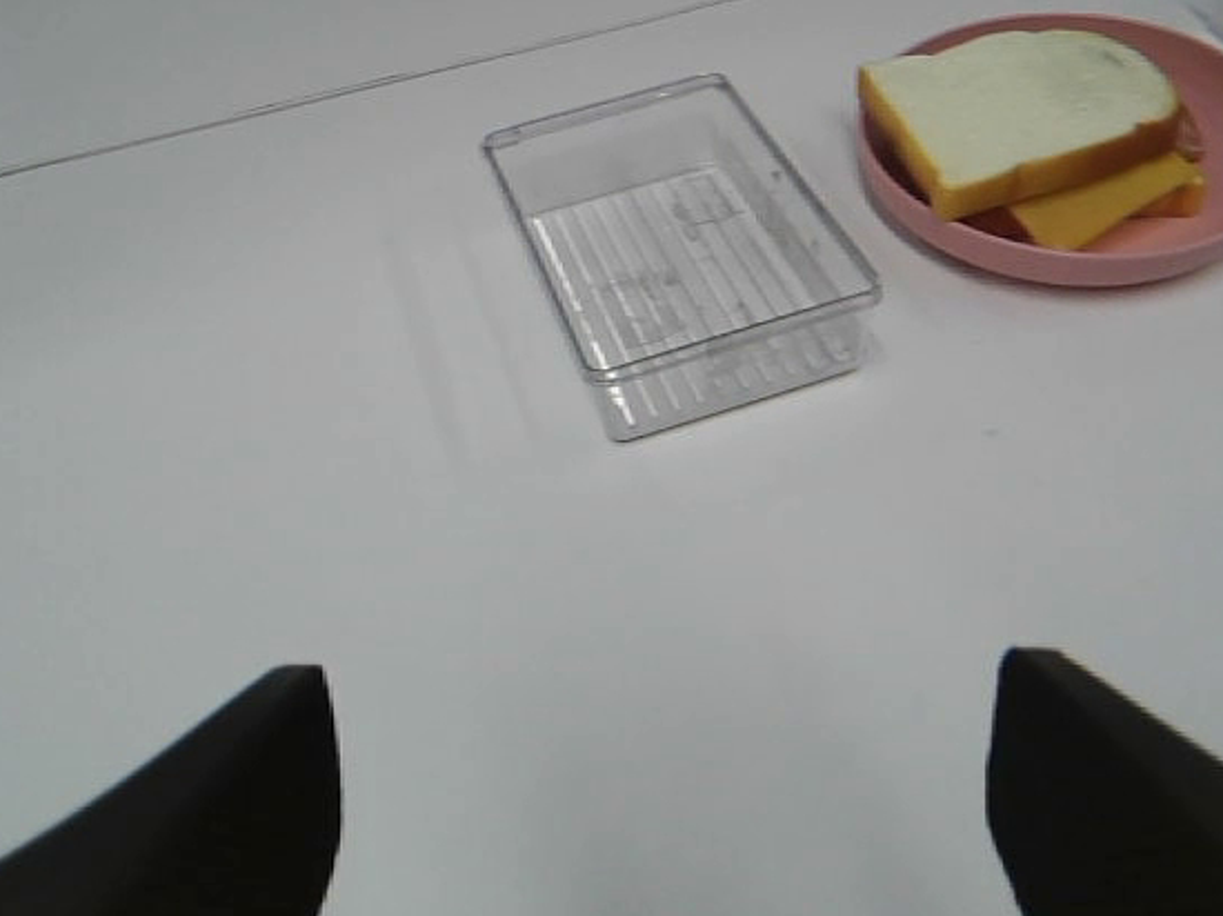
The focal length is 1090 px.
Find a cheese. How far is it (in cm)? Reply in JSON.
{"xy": [1072, 216], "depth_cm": 52.1}
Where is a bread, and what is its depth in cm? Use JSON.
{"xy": [1008, 116], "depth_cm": 52.7}
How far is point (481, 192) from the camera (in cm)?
60.6
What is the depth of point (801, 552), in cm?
43.2
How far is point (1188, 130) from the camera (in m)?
0.547
